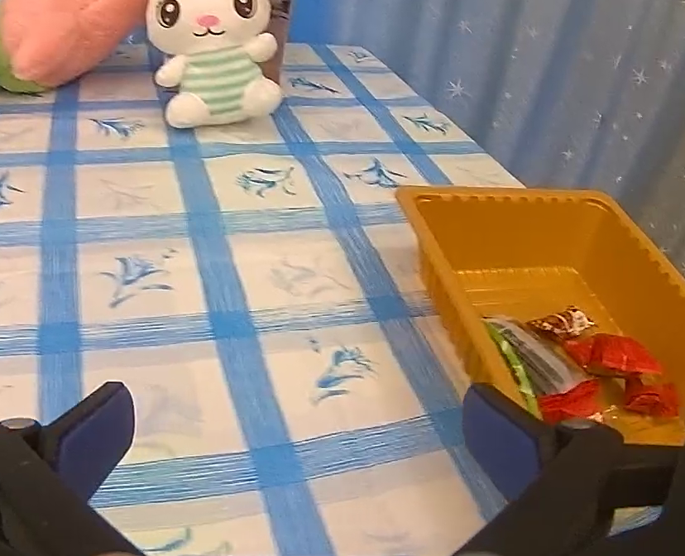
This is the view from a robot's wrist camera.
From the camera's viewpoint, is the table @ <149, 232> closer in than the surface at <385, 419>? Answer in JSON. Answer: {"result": false}
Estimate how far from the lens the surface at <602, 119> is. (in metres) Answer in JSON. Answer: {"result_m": 1.04}
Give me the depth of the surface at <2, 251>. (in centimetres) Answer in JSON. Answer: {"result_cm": 41}
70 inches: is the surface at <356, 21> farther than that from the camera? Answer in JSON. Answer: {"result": false}
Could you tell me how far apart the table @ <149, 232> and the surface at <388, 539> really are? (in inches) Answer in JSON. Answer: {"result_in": 11}
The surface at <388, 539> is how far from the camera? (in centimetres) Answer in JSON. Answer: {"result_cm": 31}
